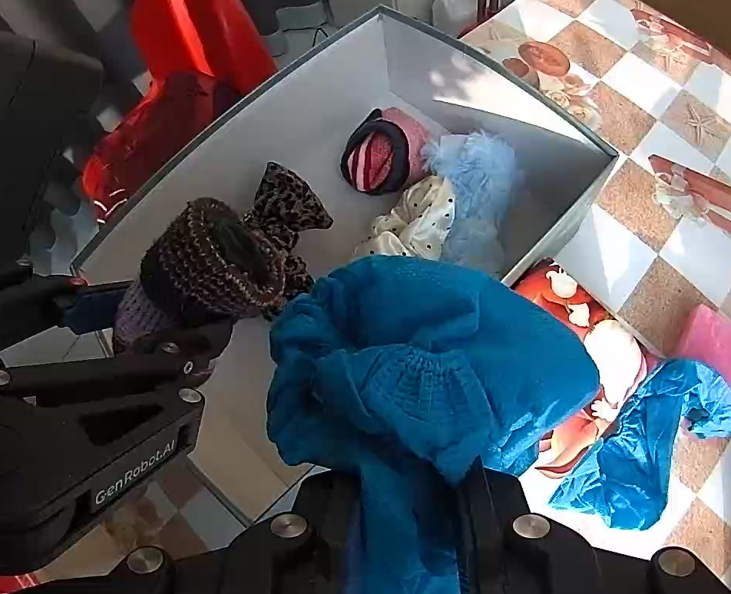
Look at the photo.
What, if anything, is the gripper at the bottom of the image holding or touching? It is holding a piece of blue fabric with a gathered section.
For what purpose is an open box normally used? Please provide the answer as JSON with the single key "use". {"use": "storing or carrying items"}
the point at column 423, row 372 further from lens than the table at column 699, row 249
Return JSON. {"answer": false}
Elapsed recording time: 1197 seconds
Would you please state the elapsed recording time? The elapsed recording time is 1197 seconds.
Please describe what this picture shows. The picture shows black robotic grippers handling fabric items at an open box containing several cloth accessories, beside a surface with a checkered, seashell-patterned covering.
